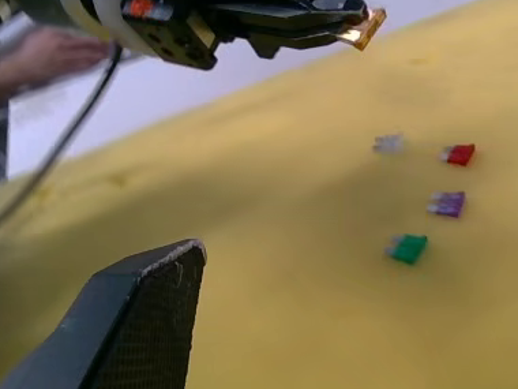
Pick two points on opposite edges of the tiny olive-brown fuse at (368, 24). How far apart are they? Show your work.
Real size ≈ 2.0 cm
Edges: (349, 44), (383, 10)
Size in pixels = √((383 - 349)² + (44 - 10)²) = 48 px
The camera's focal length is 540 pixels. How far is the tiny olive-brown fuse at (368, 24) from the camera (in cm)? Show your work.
Distance = focal length × real size / size in pixels = 540 × 2.0 / 48 = 22.5 cm
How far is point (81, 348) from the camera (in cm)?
6.2
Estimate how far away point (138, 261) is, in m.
0.082
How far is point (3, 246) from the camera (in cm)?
34.3
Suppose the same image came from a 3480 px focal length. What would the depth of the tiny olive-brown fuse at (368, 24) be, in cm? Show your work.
Distance = focal length × real size / size in pixels = 3480 × 2.0 / 48 = 145.0 cm
